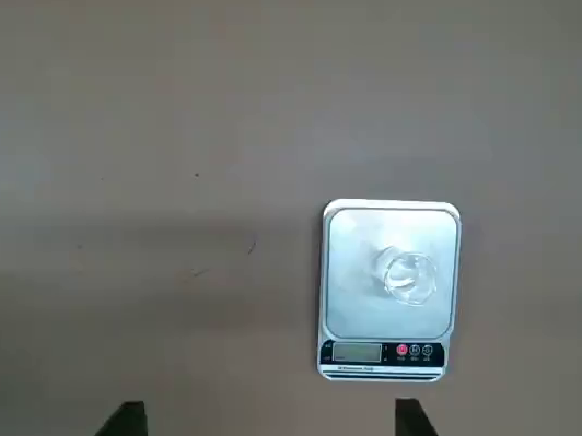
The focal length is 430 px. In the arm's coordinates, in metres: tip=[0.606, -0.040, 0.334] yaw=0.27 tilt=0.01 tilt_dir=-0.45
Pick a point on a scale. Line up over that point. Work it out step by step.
Scale: at (390, 251)
Spot straight below the gripper: (288, 266)
Error right in the picture ≈ 0.106 m
Error up in the picture ≈ 0.019 m
Picture right, in the arm's axes = (cos(yaw), sin(yaw)) = (cos(0.27), sin(0.27)) = (0.964, 0.267)
Picture up, in the arm's axes = (-sin(yaw), cos(yaw)) = (-0.267, 0.964)
Move = error right × picture right + error up × picture up = 0.106 × (0.964, 0.267) + 0.019 × (-0.267, 0.964) = (0.097, 0.047) m
Goal = tip + move = (0.606, -0.040) + (0.097, 0.047) = (0.703, 0.007) m
Length of the move = √(0.097² + 0.047²) = 0.108 m
Already lined up (within 0.02 m)? 0.108 ≥ 0.02, so no
